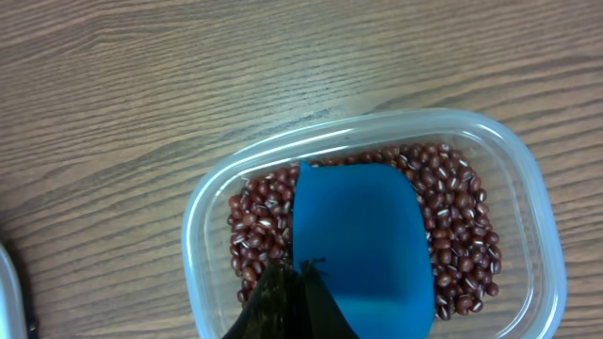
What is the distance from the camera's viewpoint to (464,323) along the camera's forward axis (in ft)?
0.643

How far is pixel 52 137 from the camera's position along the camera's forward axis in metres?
0.217

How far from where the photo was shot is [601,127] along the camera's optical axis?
0.192 metres

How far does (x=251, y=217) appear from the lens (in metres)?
0.150

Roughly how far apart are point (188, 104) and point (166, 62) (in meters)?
0.035

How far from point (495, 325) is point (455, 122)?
0.149 m

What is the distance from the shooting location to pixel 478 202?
15.4 cm

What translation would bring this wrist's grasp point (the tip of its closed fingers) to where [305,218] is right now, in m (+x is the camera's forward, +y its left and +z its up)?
(0.016, -0.003, 0.016)

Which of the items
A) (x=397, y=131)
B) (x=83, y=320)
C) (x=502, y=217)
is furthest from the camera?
(x=83, y=320)

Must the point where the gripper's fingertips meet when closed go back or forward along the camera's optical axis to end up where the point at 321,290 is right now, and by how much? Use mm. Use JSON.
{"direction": "back", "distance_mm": 21}

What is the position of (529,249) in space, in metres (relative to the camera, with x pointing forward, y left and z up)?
(0.133, -0.101, -0.036)

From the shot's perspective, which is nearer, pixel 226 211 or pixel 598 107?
pixel 226 211

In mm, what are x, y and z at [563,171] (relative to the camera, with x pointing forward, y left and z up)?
(193, -169, -2)

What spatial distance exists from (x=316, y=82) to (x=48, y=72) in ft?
0.634

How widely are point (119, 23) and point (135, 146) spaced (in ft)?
0.293

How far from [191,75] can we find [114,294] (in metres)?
0.162

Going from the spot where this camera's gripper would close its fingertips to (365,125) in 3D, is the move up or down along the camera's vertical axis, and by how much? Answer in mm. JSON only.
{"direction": "up", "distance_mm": 54}

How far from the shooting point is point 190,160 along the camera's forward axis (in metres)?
0.210

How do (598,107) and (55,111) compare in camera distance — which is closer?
(598,107)

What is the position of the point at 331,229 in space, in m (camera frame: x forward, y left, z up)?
(0.109, -0.011, -0.022)

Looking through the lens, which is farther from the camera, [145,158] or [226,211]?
[145,158]

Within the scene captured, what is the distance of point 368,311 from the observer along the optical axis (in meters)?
0.101

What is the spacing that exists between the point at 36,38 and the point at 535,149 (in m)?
0.353

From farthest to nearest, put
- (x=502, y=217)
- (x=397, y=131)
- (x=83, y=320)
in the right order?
(x=83, y=320)
(x=502, y=217)
(x=397, y=131)

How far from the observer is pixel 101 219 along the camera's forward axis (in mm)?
213

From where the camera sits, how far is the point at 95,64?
21.6cm

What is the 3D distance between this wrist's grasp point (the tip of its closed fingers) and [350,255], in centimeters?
2.1
